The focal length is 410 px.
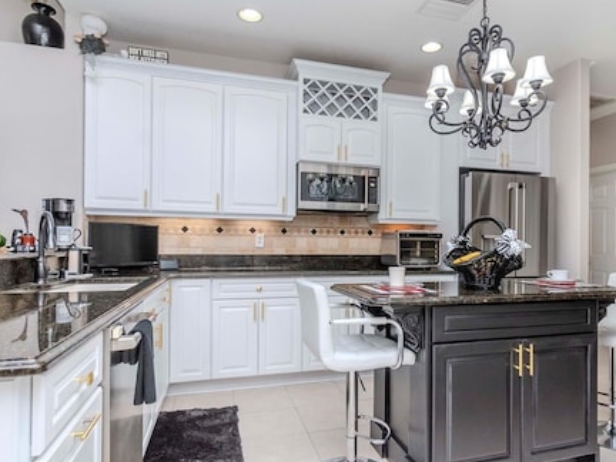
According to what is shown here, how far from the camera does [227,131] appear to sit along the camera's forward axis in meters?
3.55

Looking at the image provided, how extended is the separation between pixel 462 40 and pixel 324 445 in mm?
3265

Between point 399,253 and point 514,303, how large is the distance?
193cm

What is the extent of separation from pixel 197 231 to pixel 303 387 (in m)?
1.66

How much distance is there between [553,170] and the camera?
3.96 m

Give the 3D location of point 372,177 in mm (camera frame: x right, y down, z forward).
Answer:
(610, -488, 3780)

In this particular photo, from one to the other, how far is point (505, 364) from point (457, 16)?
2543 mm

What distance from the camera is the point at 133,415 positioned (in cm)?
167

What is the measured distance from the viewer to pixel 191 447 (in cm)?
234

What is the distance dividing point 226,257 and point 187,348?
0.93 metres

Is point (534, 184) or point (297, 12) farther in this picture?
point (534, 184)

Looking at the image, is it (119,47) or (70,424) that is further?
(119,47)

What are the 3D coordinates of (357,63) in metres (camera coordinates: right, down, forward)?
(0.48, -1.58, 3.94)

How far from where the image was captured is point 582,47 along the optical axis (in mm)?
3420

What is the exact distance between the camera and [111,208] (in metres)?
3.34

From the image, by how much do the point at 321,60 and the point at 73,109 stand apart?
208 cm

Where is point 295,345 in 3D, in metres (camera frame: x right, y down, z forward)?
(-0.09, 0.94, 3.35)

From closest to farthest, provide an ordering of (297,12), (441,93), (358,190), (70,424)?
(70,424)
(441,93)
(297,12)
(358,190)

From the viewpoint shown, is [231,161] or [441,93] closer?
[441,93]

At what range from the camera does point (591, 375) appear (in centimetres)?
188

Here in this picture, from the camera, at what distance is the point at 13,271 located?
7.09 ft

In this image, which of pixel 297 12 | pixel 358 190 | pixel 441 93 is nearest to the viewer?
pixel 441 93

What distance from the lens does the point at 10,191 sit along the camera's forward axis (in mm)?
3107
